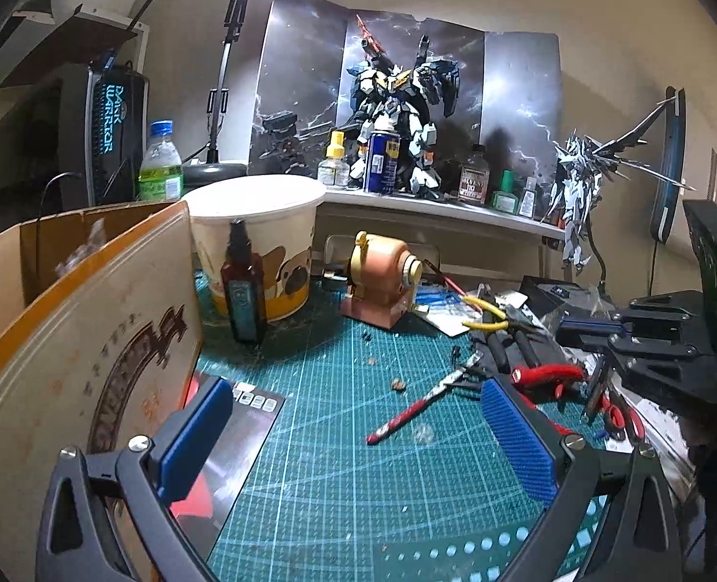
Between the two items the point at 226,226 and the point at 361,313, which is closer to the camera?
the point at 226,226

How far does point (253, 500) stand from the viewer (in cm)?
15.3

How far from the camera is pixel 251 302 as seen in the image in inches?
10.79

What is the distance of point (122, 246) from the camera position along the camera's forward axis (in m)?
0.124

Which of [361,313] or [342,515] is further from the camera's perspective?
[361,313]

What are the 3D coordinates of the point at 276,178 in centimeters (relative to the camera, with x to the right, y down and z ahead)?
(-10.9, -15.0, 37.0)

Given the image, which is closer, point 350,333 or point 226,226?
point 226,226

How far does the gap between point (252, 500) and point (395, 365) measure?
19.7cm

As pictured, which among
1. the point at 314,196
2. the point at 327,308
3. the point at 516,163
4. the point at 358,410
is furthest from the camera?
the point at 516,163

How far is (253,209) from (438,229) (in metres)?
0.376

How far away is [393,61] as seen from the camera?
1.450 ft

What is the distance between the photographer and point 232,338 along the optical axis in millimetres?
312

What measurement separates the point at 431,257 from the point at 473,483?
401 mm

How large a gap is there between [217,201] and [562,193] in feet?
1.751

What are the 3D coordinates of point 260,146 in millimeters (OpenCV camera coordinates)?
(-151, -224, 406)

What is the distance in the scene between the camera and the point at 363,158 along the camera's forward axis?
1.377 ft

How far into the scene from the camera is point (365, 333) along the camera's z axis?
347 mm

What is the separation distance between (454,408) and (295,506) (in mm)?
167

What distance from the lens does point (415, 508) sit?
0.162 metres

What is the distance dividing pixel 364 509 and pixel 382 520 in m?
0.015

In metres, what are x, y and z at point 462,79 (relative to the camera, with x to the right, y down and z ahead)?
(0.205, -0.419, 0.456)

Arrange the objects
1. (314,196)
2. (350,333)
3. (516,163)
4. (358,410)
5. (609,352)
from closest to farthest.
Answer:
(609,352)
(358,410)
(314,196)
(350,333)
(516,163)

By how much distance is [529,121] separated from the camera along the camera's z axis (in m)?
0.429
